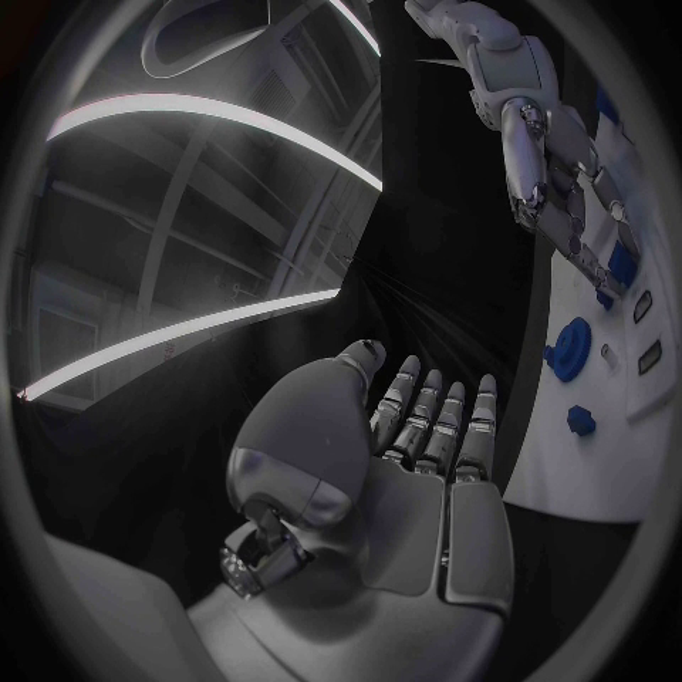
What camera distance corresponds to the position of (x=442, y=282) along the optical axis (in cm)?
101.9

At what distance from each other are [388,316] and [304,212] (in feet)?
7.23

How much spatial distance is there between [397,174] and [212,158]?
1.77 meters

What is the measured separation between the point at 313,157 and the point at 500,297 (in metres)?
2.64

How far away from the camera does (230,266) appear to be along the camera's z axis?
6.905ft

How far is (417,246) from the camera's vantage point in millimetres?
1128

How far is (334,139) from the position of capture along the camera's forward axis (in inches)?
83.22

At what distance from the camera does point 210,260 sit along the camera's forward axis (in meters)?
1.90

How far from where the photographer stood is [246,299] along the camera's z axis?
247.1cm

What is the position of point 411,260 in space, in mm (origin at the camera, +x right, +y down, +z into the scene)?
(419, -409, 1148)

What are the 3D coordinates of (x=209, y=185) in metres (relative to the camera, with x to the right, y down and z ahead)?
(-1.292, -1.202, 1.373)

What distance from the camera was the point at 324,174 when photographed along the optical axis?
2.49 m

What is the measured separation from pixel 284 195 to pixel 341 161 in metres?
1.11

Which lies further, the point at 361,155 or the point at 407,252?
the point at 361,155

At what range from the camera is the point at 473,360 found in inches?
32.23

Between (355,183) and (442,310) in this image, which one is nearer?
(442,310)

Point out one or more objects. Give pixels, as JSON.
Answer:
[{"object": "gear", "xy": [569, 345]}]

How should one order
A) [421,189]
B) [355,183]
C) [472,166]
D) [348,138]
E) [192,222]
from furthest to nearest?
[355,183] → [348,138] → [192,222] → [421,189] → [472,166]
